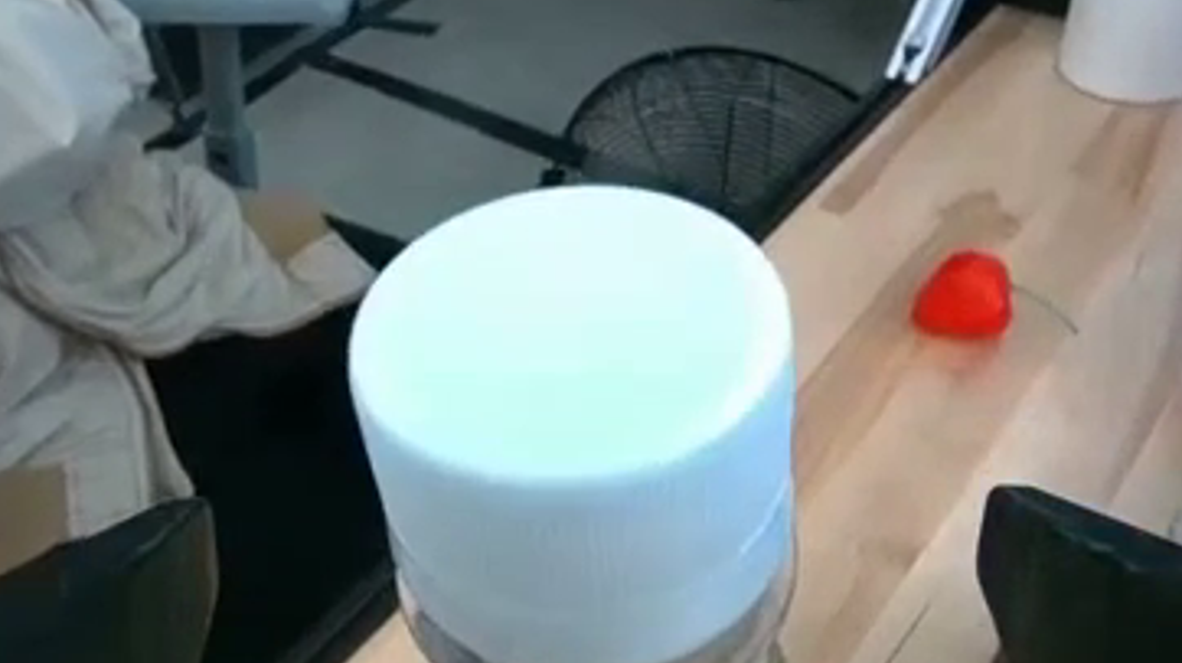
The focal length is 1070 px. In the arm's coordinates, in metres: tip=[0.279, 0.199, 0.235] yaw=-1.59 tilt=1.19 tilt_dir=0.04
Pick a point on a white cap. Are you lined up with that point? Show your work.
White cap: at (579, 396)
Going straight down, the gripper lands at: (626, 551)
Offset right in the picture ≈ -0.001 m
Offset up in the picture ≈ -0.020 m (as if seen from straight overhead; perspective puts the point's pixel above the landing spot)
Picture right, in the arm's axes = (cos(yaw), sin(yaw)) = (cos(-1.59), sin(-1.59)) = (-0.019, -1.000)
Picture up, in the arm's axes = (-sin(yaw), cos(yaw)) = (1.000, -0.019)
Move = offset right · picture right + offset up · picture up = -0.001 · (-0.019, -1.000) + (-0.020) · (1.000, -0.019) = (-0.020, 0.001) m
Goal = tip + move = (0.279, 0.199) + (-0.020, 0.001) = (0.259, 0.200) m
Distance to move = √((-0.020)² + 0.001²) = 0.02002 m
Lined up (within 0.02 m)? 0.02002 ≥ 0.02, so no
